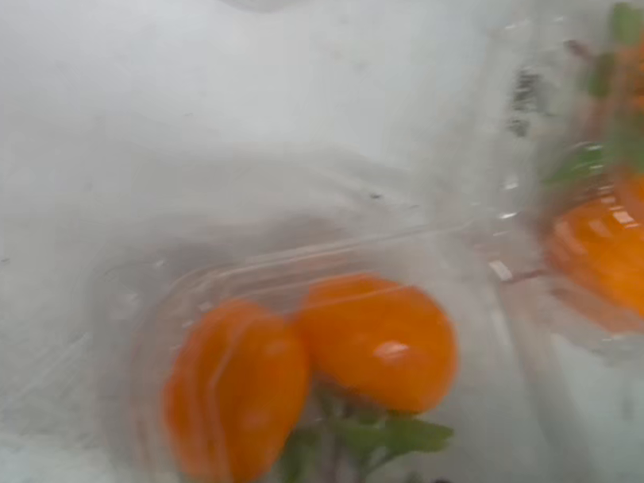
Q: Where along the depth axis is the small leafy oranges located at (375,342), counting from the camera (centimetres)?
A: 21.5 centimetres
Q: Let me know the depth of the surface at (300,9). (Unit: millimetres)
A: 313 millimetres
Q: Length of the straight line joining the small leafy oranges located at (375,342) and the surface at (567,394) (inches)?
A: 5.8 inches
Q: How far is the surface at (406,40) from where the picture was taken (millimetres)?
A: 341 millimetres
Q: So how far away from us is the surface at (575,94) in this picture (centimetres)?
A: 38.8 centimetres
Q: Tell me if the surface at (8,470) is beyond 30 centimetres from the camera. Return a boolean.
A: false
